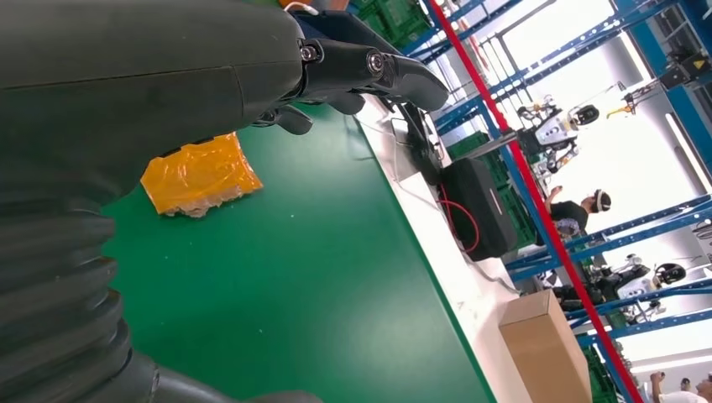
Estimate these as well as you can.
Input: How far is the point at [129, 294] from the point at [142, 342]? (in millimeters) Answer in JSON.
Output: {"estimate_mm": 31}
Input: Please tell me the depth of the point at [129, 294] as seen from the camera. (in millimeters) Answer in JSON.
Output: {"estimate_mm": 231}
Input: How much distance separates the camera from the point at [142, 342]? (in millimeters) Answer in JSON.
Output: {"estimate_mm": 225}
